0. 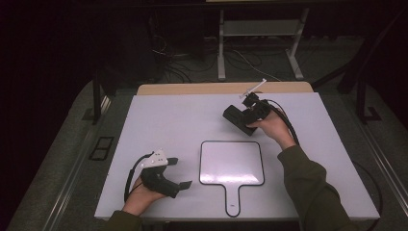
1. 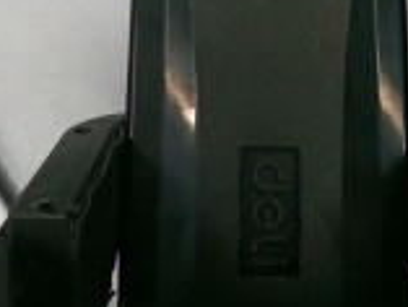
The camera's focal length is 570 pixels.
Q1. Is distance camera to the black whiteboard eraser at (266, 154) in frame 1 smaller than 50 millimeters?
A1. nope

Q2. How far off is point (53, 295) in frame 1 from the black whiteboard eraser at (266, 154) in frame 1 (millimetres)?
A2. 34 millimeters

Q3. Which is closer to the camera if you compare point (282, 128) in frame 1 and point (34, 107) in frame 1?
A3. point (282, 128) in frame 1

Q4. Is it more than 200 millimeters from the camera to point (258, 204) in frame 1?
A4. nope

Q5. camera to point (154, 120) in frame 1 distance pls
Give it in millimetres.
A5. 83 millimeters

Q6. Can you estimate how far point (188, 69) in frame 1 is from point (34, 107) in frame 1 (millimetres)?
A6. 118 millimeters

